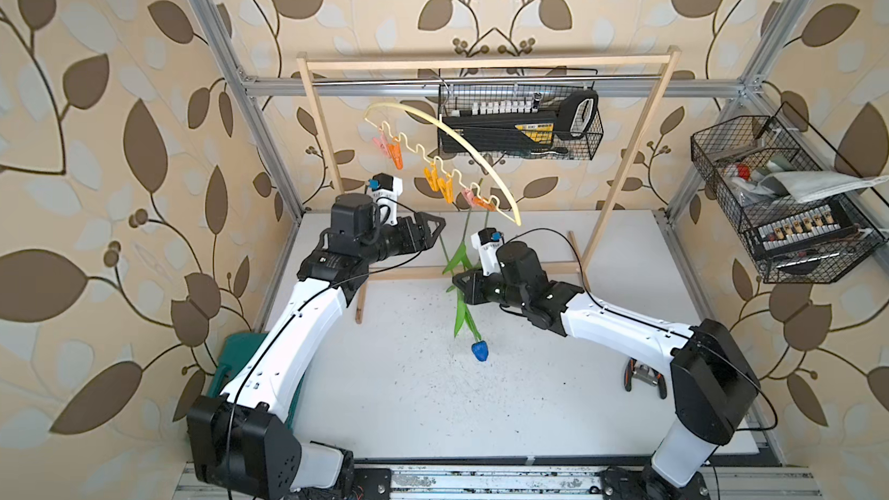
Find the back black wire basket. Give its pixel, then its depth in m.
(516, 113), 0.853 m
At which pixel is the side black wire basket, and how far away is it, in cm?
(800, 214), 69.9 cm
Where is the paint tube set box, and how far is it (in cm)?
(828, 222), 66.1 cm
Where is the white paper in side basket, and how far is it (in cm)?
(803, 187), 65.2 cm
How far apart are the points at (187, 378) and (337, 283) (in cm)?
50.7
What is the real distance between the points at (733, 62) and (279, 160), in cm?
117.1
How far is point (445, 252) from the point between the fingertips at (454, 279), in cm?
6.4
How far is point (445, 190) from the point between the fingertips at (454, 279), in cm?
18.9
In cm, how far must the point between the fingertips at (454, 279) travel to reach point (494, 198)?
20.1
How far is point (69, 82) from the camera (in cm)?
54.6
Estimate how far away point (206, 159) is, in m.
0.843
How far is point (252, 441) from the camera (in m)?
0.396
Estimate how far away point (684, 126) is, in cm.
102.9
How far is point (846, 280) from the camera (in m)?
0.687
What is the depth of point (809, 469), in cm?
78.0
